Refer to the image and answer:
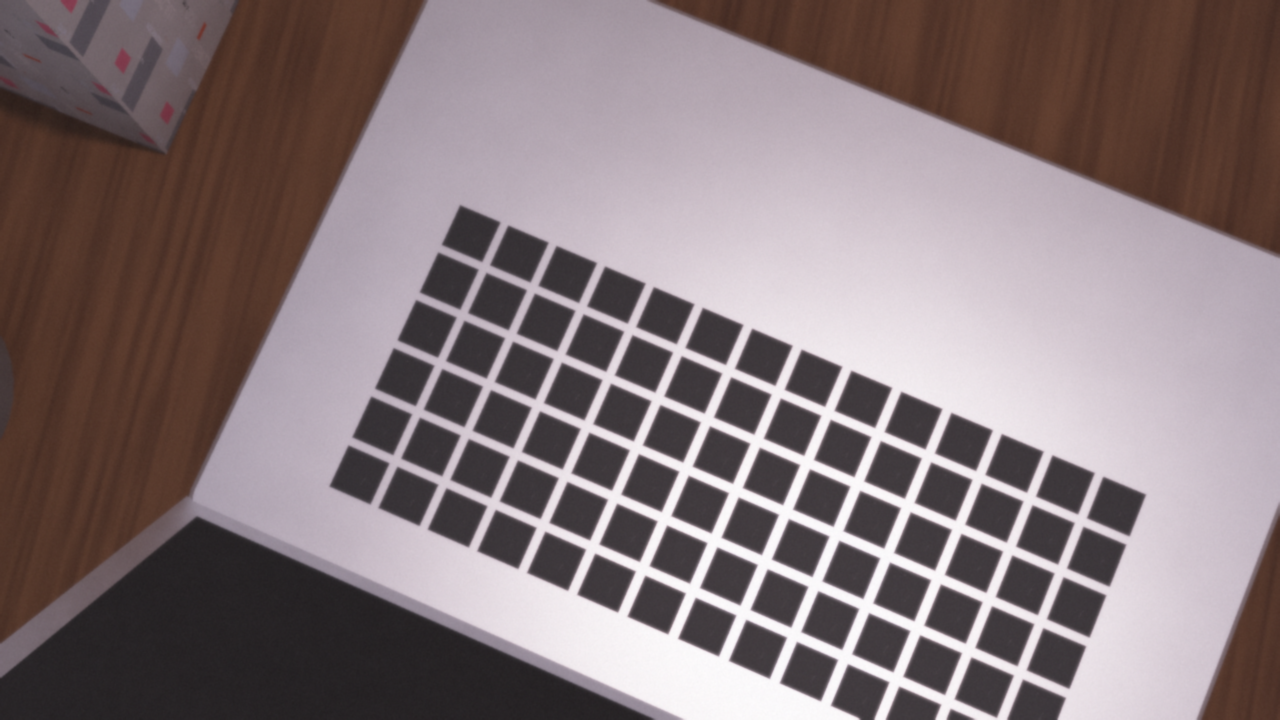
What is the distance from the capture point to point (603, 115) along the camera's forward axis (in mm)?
711

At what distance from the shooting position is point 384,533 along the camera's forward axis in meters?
0.685

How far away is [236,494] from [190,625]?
3.25 inches

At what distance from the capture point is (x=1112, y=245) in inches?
27.50

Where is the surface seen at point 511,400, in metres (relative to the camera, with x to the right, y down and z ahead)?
(-0.045, 0.014, 0.692)

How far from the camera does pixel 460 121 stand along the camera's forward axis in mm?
712

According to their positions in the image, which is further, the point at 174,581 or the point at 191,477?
the point at 191,477

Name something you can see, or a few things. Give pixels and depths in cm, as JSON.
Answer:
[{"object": "laptop", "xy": [701, 418], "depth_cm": 69.0}]

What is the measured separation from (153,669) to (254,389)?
0.451 feet

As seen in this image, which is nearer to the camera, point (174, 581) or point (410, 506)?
point (174, 581)

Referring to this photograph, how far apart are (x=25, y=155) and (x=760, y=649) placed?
325 mm

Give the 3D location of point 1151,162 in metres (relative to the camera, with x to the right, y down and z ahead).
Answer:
(0.187, -0.072, 0.716)

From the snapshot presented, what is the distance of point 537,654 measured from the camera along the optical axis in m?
0.676

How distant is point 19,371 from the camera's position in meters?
0.711

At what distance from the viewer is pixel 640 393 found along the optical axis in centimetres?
69.2

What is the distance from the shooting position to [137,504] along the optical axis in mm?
701

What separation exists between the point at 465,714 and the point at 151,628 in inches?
4.00
